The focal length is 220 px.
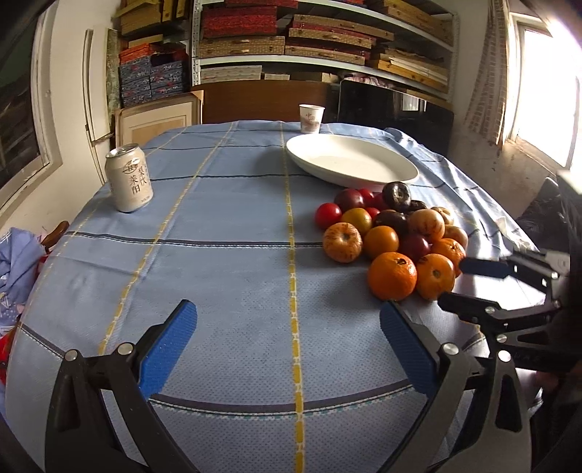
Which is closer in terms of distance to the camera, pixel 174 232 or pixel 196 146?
pixel 174 232

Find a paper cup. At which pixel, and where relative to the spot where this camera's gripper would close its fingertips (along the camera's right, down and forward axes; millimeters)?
(311,118), offset (66, -372, 427)

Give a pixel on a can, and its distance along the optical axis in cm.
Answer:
(129, 178), 23.8 cm

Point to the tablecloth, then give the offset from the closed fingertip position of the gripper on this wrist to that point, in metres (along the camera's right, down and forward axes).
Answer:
(218, 273), offset (-0.064, -0.004, 0.068)

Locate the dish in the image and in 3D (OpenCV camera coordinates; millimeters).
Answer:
(351,163), at (128, -153, 422)

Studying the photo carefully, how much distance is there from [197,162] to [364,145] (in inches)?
14.59

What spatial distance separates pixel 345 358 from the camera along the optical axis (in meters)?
0.137

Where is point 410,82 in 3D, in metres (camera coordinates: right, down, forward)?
(0.881, -1.134, 1.128)

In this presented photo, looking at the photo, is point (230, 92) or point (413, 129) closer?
point (230, 92)

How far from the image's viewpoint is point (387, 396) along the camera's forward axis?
108 mm

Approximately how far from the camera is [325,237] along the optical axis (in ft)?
0.714

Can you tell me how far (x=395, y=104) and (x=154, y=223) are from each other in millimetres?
1542

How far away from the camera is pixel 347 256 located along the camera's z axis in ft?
0.678

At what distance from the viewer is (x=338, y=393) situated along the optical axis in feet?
0.377

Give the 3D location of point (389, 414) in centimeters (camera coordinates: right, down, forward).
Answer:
(6.3, 10.9, 9.7)

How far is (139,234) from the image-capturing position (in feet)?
0.759

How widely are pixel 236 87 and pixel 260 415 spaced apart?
58.89 inches

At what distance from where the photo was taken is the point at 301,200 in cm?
30.5

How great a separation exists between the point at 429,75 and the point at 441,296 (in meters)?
1.800

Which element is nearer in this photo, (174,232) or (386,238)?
(386,238)

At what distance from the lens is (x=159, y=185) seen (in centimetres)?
32.7
